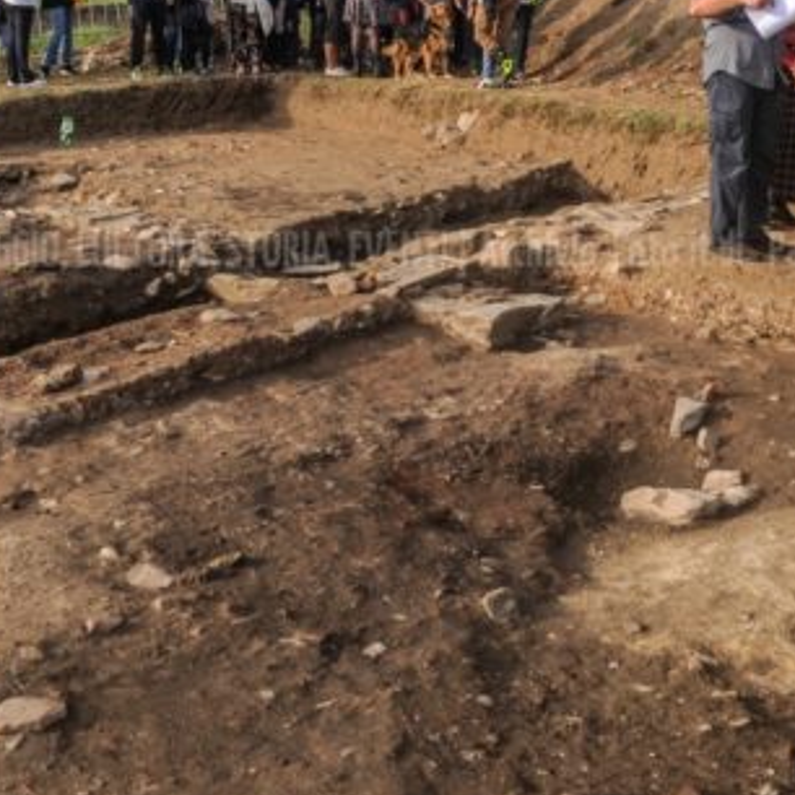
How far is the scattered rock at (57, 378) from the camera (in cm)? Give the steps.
Edges: (37, 385), (84, 372)
Physical span ~ 24.4 cm
Apparent span = sqrt((84 - 37)**2 + (385 - 372)**2) = 49 px
Focal length ~ 1270 px
Distance = focal length * physical span / apparent span = 1270 * 24.4 / 49 = 632.4 cm
